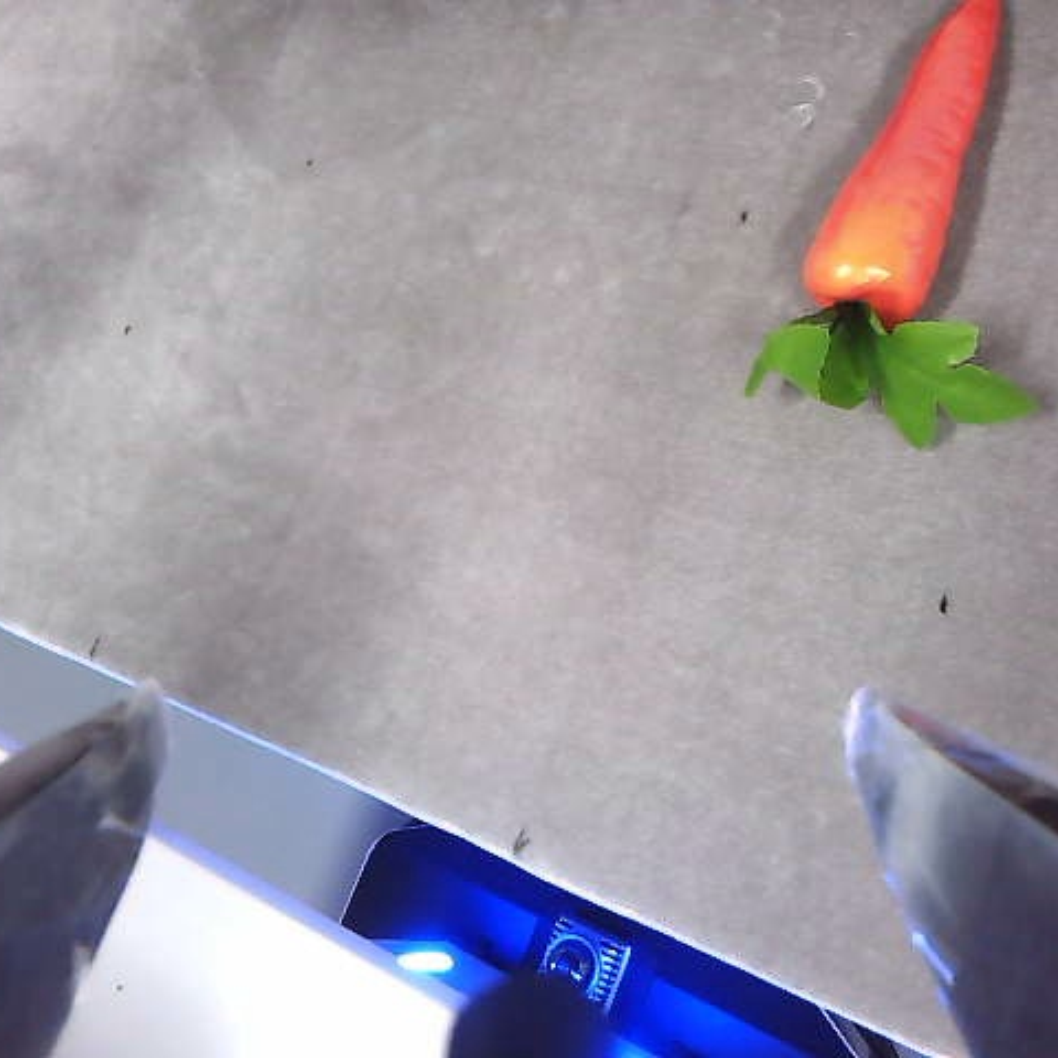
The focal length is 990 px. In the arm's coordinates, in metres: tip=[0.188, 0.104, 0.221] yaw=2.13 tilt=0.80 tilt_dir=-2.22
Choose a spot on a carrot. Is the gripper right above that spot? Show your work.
Carrot: at (907, 177)
Where the gripper would land: (737, 833)
Gap right in the picture ≈ 0.076 m
Gap up in the picture ≈ 0.205 m
Picture right, in the arm's axes = (cos(yaw), sin(yaw)) = (cos(2.13), sin(2.13)) = (-0.531, 0.848)
Picture up, in the arm's axes = (-sin(yaw), cos(yaw)) = (-0.848, -0.531)
Move = gap right * picture right + gap up * picture up = 0.076 * (-0.531, 0.848) + 0.205 * (-0.848, -0.531) = (-0.214, -0.044) m
New position = tip + move = (0.188, 0.104) + (-0.214, -0.044) = (-0.026, 0.060) m
Distance to move = sqrt((-0.214)^2 + (-0.044)^2) = 0.218 m
Lined up (within 0.02 m)? 0.218 >= 0.02, so no
